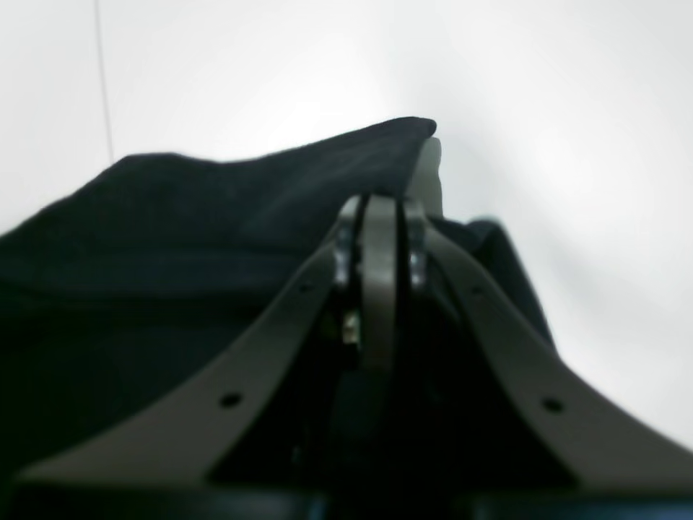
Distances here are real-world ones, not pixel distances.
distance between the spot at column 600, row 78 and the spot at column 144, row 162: 24.5 centimetres
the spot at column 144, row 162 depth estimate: 22.5 centimetres
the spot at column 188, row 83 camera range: 23.3 centimetres
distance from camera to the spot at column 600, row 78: 19.2 centimetres
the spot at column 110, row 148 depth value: 23.5 centimetres
